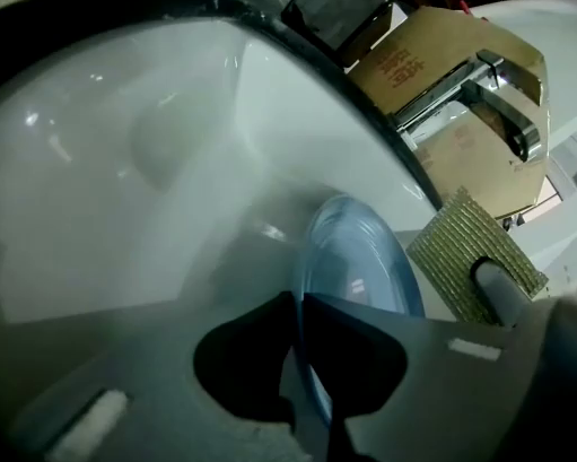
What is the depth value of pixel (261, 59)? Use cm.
9.6 cm
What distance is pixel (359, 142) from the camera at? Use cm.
15.6 cm
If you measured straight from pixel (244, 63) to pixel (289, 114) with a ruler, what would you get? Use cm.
6.0 cm
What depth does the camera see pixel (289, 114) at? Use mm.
137 mm
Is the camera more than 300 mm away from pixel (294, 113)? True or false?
false
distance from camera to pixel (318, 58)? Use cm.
9.1 cm
